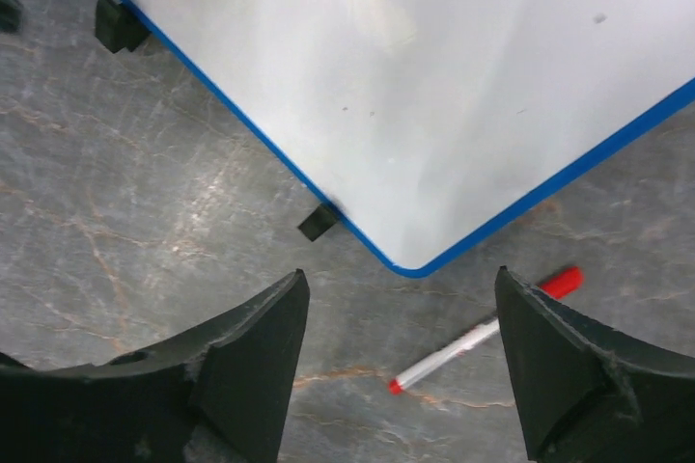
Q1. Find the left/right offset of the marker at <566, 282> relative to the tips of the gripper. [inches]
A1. right 4.0 in

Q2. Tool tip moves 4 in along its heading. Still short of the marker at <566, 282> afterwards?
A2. nope

